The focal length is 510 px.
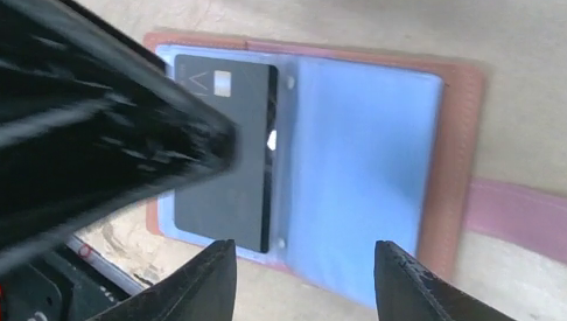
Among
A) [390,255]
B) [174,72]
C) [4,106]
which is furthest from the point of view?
[174,72]

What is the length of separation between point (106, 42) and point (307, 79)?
0.12m

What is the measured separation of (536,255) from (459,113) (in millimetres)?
59

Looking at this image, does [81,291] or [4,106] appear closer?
[4,106]

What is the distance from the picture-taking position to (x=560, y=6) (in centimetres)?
16.1

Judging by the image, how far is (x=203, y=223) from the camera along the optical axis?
0.25 metres

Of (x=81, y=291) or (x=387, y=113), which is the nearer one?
(x=387, y=113)

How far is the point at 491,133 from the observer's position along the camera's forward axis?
180 mm

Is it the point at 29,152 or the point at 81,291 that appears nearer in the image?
the point at 29,152

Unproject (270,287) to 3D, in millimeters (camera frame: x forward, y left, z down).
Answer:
(250, 6, 63)

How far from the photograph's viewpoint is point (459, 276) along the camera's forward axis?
0.20 meters

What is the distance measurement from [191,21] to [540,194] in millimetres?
167

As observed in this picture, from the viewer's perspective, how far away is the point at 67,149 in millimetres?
101

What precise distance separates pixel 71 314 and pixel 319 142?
22.3 centimetres

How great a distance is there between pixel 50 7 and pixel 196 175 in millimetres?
47

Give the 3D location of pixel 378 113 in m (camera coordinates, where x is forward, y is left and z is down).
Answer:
(0.193, -0.037, -0.018)

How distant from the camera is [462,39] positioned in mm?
179

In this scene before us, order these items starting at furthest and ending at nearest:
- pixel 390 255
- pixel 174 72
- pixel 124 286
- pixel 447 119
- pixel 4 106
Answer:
pixel 124 286, pixel 174 72, pixel 447 119, pixel 390 255, pixel 4 106

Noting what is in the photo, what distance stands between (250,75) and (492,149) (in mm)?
102

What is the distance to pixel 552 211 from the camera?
0.569 feet

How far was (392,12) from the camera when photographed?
0.622ft

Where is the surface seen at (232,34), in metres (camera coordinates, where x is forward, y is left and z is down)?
(0.229, 0.022, -0.056)

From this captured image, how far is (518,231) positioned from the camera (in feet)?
0.59
